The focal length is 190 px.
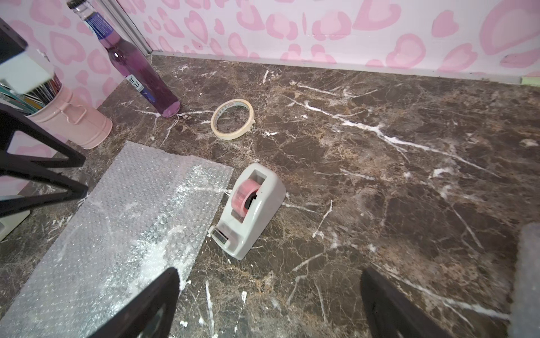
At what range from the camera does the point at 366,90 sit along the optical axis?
1.105 feet

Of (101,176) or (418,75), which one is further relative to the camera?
(101,176)

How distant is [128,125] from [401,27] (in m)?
0.607

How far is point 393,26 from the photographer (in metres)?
0.319

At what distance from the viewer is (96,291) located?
29.5cm

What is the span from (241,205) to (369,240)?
0.536 feet

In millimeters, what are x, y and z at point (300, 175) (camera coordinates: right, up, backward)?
(51, -8, -296)

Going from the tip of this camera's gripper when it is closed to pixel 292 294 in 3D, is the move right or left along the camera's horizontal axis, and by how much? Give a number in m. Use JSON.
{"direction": "right", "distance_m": 0.029}

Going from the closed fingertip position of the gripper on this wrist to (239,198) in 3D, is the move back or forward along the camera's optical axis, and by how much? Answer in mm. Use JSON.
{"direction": "forward", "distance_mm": 144}

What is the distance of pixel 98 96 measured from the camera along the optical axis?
61.1 centimetres

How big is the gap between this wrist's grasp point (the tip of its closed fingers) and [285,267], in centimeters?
16.5

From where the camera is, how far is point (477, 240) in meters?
0.207

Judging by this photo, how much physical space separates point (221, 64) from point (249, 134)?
251mm

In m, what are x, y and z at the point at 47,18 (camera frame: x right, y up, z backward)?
(-0.567, 0.360, -0.483)

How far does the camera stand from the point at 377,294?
79 mm

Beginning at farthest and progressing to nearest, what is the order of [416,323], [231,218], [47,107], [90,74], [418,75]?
[90,74] → [47,107] → [418,75] → [231,218] → [416,323]

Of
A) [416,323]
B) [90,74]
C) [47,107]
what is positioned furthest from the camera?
[90,74]

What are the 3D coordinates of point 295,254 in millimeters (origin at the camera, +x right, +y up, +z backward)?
(36, -104, -247)

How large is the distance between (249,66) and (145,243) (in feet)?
1.335

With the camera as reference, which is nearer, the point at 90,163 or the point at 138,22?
the point at 90,163

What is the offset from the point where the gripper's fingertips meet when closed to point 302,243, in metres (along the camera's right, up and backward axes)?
(0.046, -0.040, -0.156)

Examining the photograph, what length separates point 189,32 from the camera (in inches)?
20.92

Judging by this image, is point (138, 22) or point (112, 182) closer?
point (112, 182)

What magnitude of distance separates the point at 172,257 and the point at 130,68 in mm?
324

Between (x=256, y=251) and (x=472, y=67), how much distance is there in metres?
0.444

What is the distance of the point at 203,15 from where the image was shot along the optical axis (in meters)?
0.469

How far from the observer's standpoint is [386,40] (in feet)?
1.111
